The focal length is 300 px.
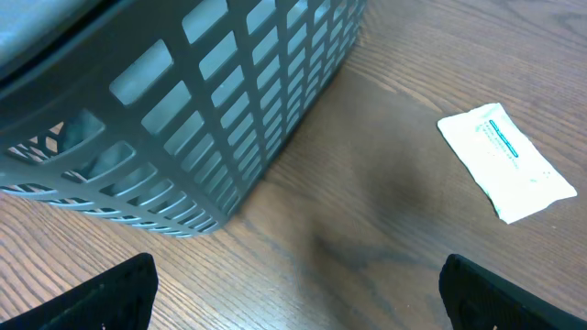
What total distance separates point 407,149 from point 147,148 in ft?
0.958

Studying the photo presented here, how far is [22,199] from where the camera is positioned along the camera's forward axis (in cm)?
34.0

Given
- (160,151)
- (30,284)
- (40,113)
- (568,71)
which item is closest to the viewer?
(40,113)

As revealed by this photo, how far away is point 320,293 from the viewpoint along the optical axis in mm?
285

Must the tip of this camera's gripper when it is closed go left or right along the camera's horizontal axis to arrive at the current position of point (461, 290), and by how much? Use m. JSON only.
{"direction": "right", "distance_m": 0.047}

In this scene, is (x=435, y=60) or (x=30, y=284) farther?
(x=435, y=60)

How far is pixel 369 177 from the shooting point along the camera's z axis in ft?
1.100

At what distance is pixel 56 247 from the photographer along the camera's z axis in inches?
12.39

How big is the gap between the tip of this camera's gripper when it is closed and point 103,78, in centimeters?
8.7

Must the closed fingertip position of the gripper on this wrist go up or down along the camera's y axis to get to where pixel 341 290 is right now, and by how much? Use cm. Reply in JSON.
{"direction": "down", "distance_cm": 8.6}

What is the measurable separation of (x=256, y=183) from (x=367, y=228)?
0.130 meters

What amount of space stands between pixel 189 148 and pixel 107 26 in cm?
8.1

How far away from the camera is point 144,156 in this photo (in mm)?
135

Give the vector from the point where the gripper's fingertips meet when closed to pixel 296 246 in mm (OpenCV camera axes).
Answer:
(2, 49, 211)

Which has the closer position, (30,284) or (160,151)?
(160,151)

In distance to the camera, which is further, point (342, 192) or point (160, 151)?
point (342, 192)

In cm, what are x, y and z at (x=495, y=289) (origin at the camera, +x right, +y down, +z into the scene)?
(4.6, 2.8, 6.8)

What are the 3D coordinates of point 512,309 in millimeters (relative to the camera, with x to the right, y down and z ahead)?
(46, 30, 62)

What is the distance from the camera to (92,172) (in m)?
0.127

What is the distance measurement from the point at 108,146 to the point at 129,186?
0.040 m

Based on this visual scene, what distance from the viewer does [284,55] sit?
0.205 m

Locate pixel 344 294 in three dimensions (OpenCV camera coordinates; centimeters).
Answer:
(4.6, 12.3, 28.4)

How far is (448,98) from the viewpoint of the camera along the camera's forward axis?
14.91 inches

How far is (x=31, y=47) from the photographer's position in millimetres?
74

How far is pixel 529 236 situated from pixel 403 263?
0.441 feet

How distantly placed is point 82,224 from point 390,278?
332mm

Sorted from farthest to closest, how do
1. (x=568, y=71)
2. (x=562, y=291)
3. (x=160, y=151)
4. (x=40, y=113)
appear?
(x=568, y=71) → (x=562, y=291) → (x=160, y=151) → (x=40, y=113)
